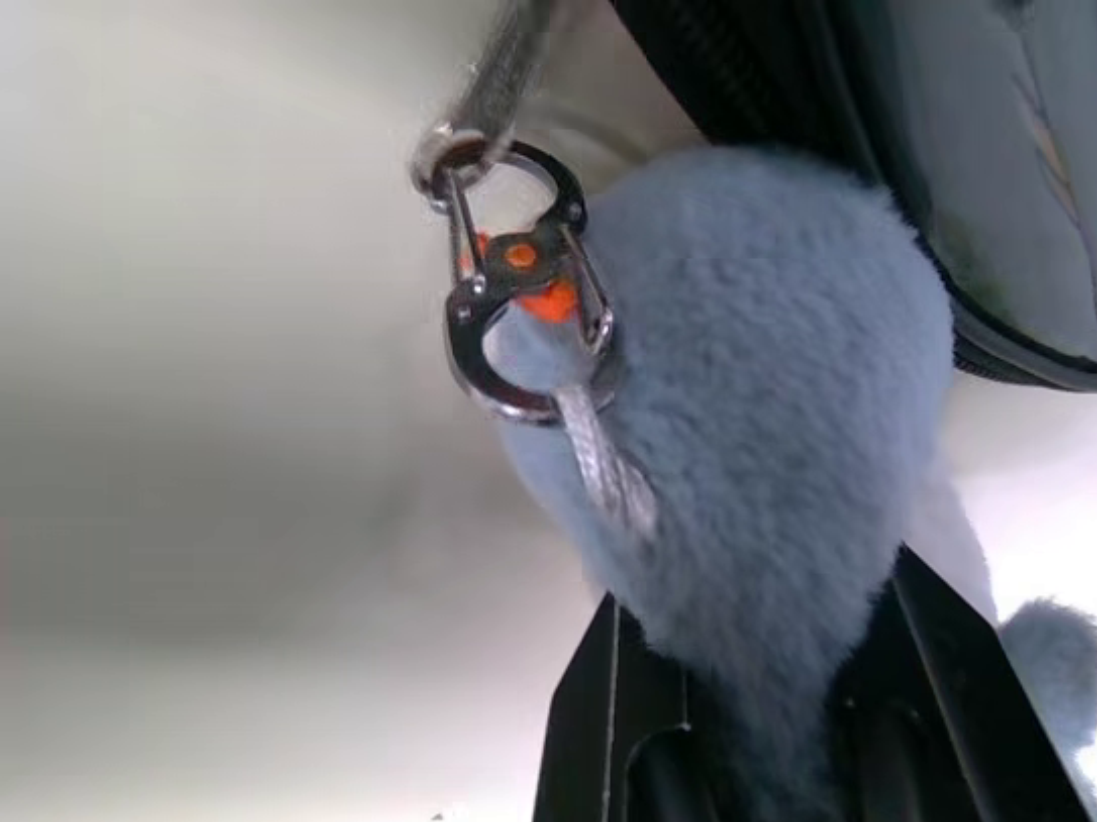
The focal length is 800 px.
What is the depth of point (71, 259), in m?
0.081
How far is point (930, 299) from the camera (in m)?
0.073
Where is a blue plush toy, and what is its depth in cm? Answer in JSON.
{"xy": [770, 423], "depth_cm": 6.4}
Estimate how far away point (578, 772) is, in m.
0.060
